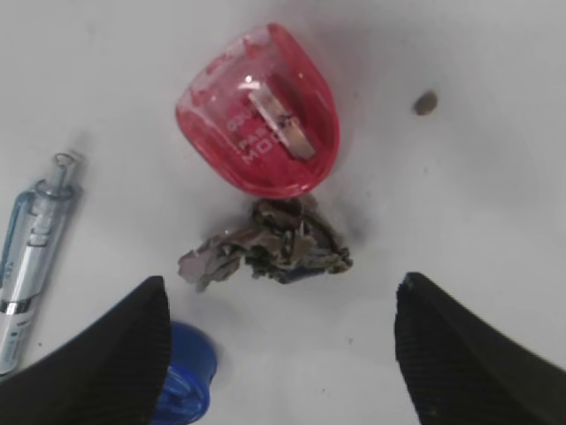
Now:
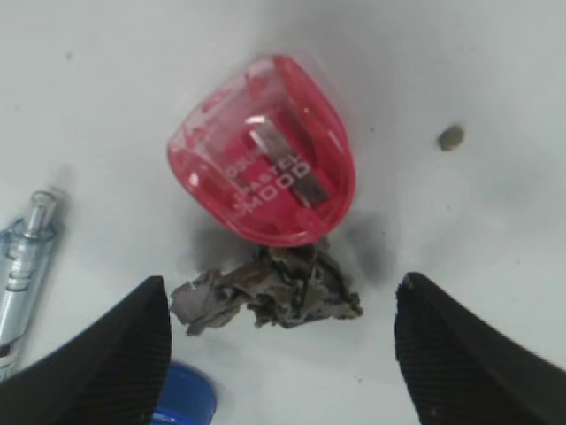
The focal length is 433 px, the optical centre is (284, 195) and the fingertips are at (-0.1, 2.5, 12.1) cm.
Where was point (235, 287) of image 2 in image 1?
[233, 243]
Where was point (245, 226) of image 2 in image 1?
[242, 178]
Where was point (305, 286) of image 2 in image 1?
[293, 236]
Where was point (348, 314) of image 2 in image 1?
[338, 265]
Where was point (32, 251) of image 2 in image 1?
[52, 209]
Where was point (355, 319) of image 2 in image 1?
[346, 272]
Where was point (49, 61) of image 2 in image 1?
[75, 32]
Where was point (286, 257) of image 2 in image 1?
[275, 212]
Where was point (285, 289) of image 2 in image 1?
[275, 239]
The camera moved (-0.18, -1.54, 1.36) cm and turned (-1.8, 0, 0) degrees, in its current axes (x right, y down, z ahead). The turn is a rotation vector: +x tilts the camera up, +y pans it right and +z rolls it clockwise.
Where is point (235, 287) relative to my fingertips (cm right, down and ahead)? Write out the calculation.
In image 1: (233, 243)
Lens distortion: small
Corrected for the turn = (233, 243) rotated by (1.8, 0, 0) degrees = (233, 229)
Parallax in y = 229 − 287 = -58 px
Pixels from centre = 229 − 195 = 34 px
Depth = (focal length × move down − pixels from centre × move ahead) ÷ parallax = (433 × (-1.54) − 34 × 1.36) ÷ (-58) = (-666.82 − 46.24) ÷ (-58) = -713.06 ÷ (-58) = 12.3 cm
Right of the camera = (x − centre x) × depth ÷ focal length = (235 − 284) × 12.3 ÷ 433 = -1.4 cm
Down from the camera = (y − centre y) × depth ÷ focal length = (287 − 195) × 12.3 ÷ 433 = 2.6 cm
Offset = (right, down, depth) − fingertips = (-1.4, 2.6, 12.3) − (-0.1, 2.5, 12.1) = (-1.3, 0.1, 0.2) cm
Is that point where the fingertips would close? yes
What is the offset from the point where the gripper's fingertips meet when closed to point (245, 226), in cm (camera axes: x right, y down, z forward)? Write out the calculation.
In image 1: (242, 178)
Lens distortion: small
Corrected for the turn = (242, 178) rotated by (1.8, 0, 0) degrees = (242, 164)
Parallax in y = 164 − 226 = -62 px
Pixels from centre = 164 − 195 = -31 px
Depth = (focal length × move down − pixels from centre × move ahead) ÷ parallax = (433 × (-1.54) − (-31) × 1.36) ÷ (-62) = (-666.82 − (-42.16)) ÷ (-62) = -624.66 ÷ (-62) = 10.1 cm
Right of the camera = (x − centre x) × depth ÷ focal length = (245 − 284) × 10.1 ÷ 433 = -0.9 cm
Down from the camera = (y − centre y) × depth ÷ focal length = (226 − 195) × 10.1 ÷ 433 = 0.7 cm
Offset = (right, down, depth) − fingertips = (-0.9, 0.7, 10.1) − (-0.1, 2.5, 12.1) = (-0.8, -1.8, -2.0) cm
Is that point where the fingertips would close? no
